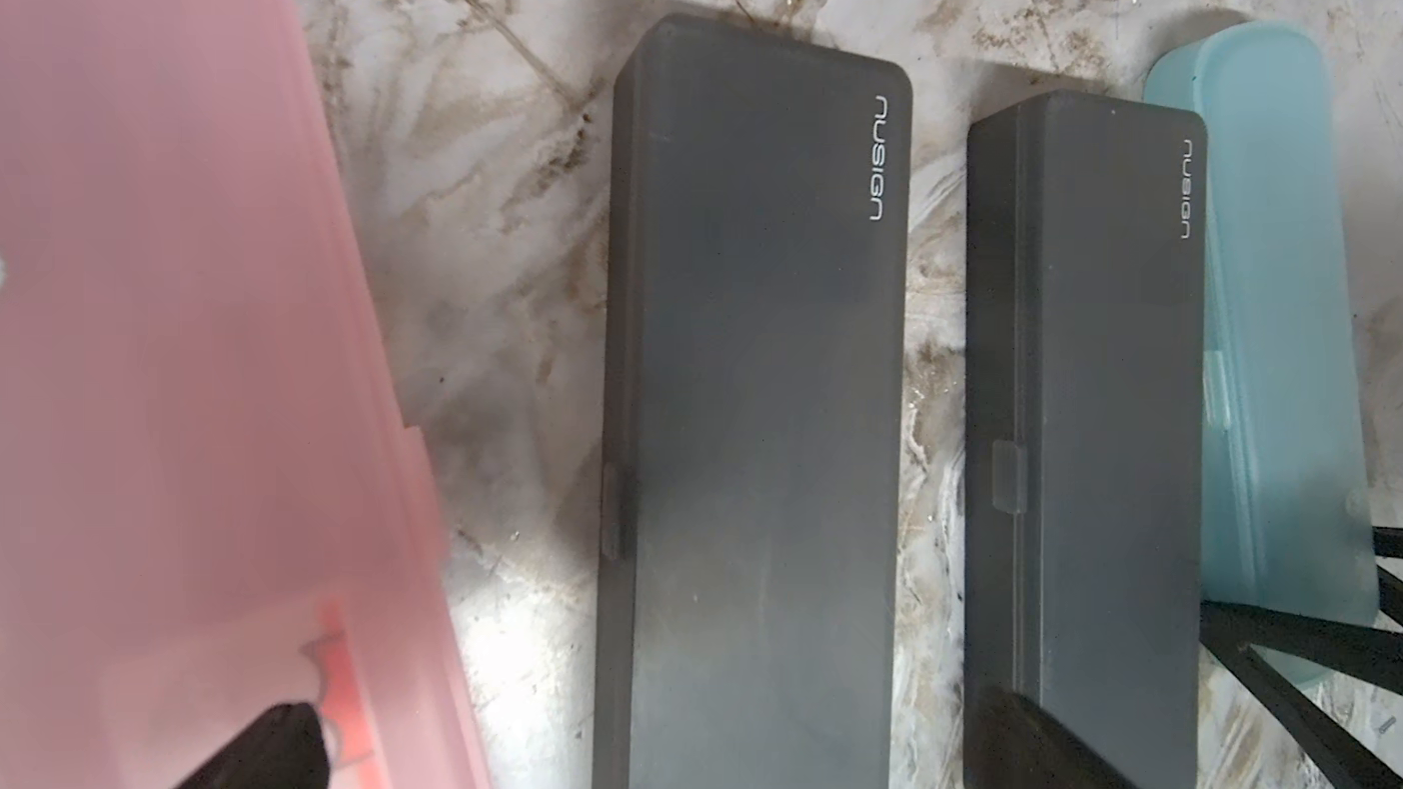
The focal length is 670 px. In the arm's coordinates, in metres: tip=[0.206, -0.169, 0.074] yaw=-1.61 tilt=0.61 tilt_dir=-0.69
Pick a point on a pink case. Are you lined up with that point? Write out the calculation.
Pink case: pixel (23, 49)
Going straight down, the gripper lands at: (539, 587)
Gap right in the image ≈ -0.086 m
Gap up in the image ≈ 0.095 m
Image right, in the arm's axes = (cos(yaw), sin(yaw)) = (cos(-1.61), sin(-1.61)) = (-0.039, -0.999)
Image up, in the arm's axes = (-sin(yaw), cos(yaw)) = (0.999, -0.039)
Move = gap right × image right + gap up × image up = -0.086 × (-0.039, -0.999) + 0.095 × (0.999, -0.039) = (0.098, 0.082) m
Goal = tip + move = (0.206, -0.169) + (0.098, 0.082) = (0.304, -0.087) m
Length of the move = √(0.098² + 0.082²) = 0.128 m
Lined up (within 0.02 m)? 0.128 ≥ 0.02, so no
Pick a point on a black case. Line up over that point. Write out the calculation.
Black case: pixel (762, 129)
Going straight down, the gripper lands at: (539, 587)
Gap right in the image ≈ 0.042 m
Gap up in the image ≈ 0.095 m
Image right, in the arm's axes = (cos(yaw), sin(yaw)) = (cos(-1.61), sin(-1.61)) = (-0.039, -0.999)
Image up, in the arm's axes = (-sin(yaw), cos(yaw)) = (0.999, -0.039)
Move = gap right × image right + gap up × image up = 0.042 × (-0.039, -0.999) + 0.095 × (0.999, -0.039) = (0.093, -0.046) m
Goal = tip + move = (0.206, -0.169) + (0.093, -0.046) = (0.299, -0.215) m
Length of the move = √(0.093² + (-0.046)²) = 0.104 m
Already lined up (within 0.02 m)? 0.104 ≥ 0.02, so no
